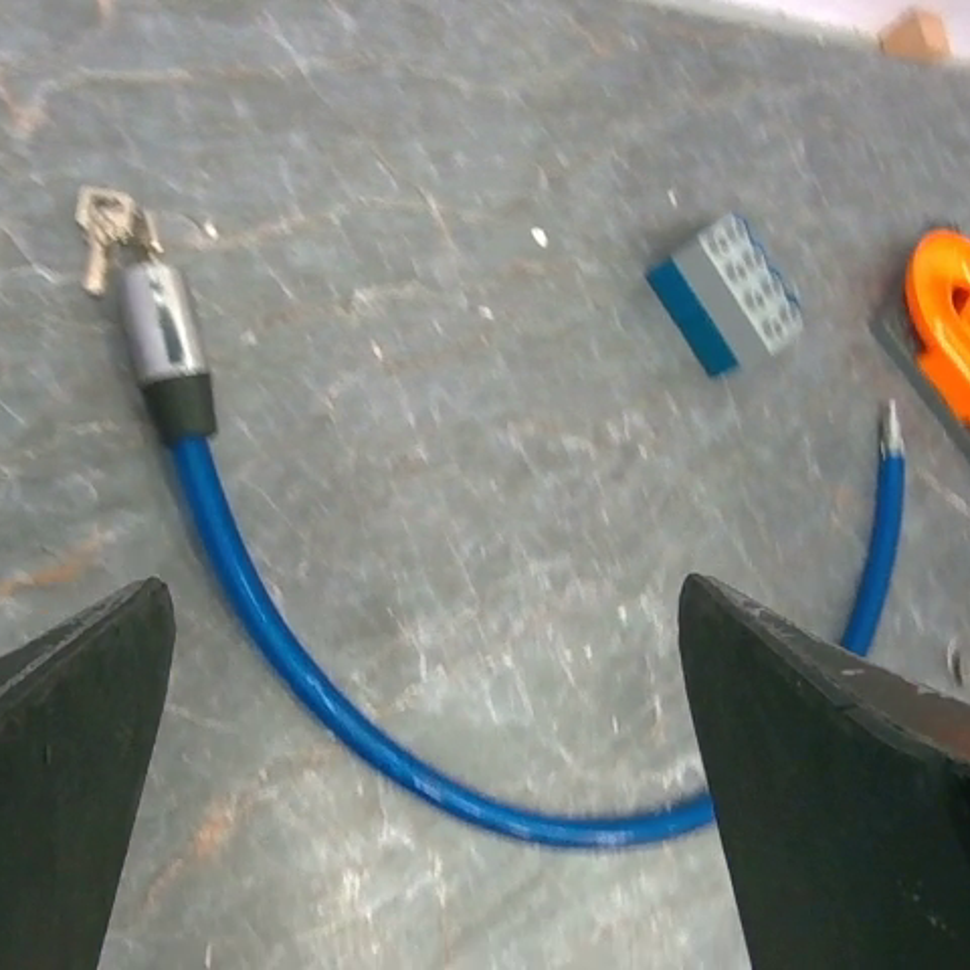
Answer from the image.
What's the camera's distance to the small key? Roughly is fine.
13 in
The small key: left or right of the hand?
left
